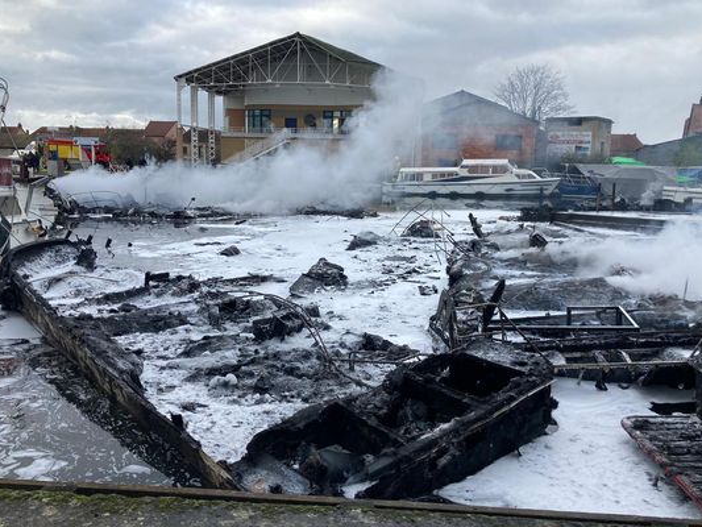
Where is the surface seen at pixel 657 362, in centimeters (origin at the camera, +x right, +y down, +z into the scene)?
(326, 106, 610)

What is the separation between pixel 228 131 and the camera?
140ft

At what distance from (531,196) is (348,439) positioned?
92.3 feet

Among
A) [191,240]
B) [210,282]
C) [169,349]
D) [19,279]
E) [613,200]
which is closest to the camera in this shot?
[169,349]

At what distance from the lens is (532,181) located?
3068 centimetres

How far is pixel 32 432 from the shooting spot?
595 centimetres

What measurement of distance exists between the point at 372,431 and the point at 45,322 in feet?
20.7

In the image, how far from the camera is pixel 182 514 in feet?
8.71

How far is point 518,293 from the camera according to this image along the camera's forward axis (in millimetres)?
10664

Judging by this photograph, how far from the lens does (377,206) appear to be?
32006mm

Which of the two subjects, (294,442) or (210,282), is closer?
(294,442)

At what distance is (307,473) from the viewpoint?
13.8ft

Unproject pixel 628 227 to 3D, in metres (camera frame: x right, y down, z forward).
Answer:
(10.01, -1.31, 20.74)

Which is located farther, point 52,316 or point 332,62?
point 332,62

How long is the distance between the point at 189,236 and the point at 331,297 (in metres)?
11.4

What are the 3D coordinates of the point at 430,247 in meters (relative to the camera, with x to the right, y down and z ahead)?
(2.45, -0.51, 17.98)

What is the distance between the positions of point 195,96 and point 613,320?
125 ft

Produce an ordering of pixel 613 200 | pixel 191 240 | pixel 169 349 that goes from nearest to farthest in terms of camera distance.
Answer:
pixel 169 349, pixel 191 240, pixel 613 200

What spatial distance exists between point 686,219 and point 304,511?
70.9 ft

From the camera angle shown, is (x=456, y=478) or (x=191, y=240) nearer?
(x=456, y=478)

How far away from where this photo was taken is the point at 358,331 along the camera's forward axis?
912 centimetres

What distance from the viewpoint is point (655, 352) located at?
6729 millimetres

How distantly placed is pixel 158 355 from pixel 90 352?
1.11 metres
